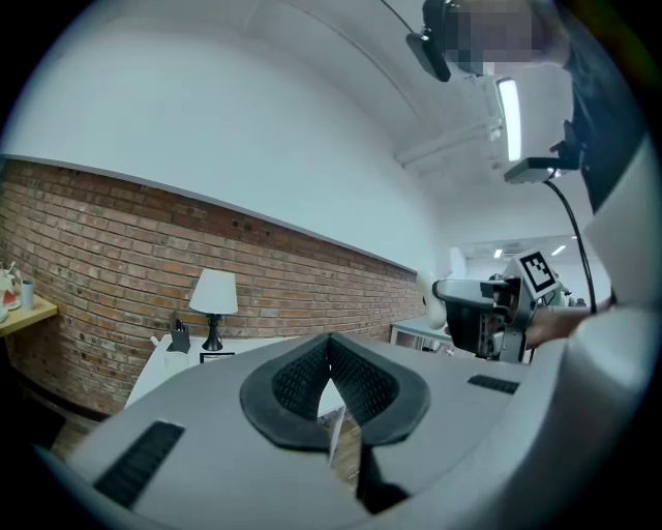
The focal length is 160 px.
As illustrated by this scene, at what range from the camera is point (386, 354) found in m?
0.077

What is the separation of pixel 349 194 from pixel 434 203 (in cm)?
317.9

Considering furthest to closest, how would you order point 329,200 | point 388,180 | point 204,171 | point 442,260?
point 442,260
point 388,180
point 329,200
point 204,171

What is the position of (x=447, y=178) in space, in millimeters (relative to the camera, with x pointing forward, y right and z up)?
(2341, 2187, 1599)

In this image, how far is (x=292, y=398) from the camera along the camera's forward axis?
0.222 ft

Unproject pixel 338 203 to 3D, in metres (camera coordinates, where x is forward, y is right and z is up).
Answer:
(1.095, 0.053, 0.436)

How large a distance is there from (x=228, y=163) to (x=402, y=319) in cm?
245.2

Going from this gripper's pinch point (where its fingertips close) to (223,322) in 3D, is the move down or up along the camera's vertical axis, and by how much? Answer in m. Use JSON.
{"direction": "down", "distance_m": 0.257}

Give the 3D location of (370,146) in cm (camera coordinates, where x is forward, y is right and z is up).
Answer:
(147.8, 43.8, 130.2)

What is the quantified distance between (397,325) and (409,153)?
7.149 ft

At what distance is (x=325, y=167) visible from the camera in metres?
1.022

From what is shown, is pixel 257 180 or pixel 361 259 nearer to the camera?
pixel 257 180

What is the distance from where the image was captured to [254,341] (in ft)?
2.516

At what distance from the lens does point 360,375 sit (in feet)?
0.247

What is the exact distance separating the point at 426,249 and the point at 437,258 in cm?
73.4

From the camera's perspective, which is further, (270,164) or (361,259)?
(361,259)

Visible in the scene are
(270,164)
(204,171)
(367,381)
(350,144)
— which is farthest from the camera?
(350,144)

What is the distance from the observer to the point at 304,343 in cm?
9.3

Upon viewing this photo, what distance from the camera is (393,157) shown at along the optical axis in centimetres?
185.7

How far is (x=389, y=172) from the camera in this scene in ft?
5.622

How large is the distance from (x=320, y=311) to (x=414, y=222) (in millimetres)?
1893

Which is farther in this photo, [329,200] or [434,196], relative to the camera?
[434,196]

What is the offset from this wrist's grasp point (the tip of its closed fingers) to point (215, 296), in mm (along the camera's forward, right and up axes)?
(423, -470, -80)

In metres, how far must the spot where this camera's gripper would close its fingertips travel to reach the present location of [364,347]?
0.027

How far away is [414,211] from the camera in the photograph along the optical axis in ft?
7.087

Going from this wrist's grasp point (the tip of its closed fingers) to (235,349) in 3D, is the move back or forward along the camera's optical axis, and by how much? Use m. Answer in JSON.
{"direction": "forward", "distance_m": 0.506}

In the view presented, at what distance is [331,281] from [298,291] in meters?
0.292
